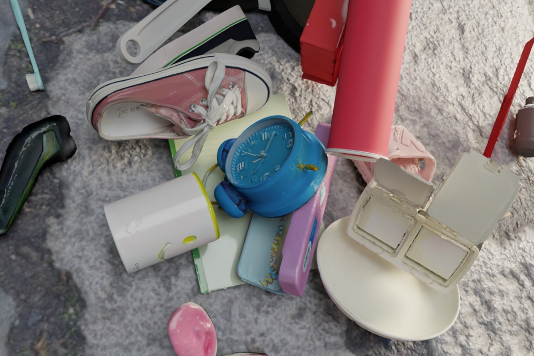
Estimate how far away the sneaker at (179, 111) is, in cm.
57.1
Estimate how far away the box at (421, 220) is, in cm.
52.5
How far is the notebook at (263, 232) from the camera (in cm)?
63.0
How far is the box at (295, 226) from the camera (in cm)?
59.9
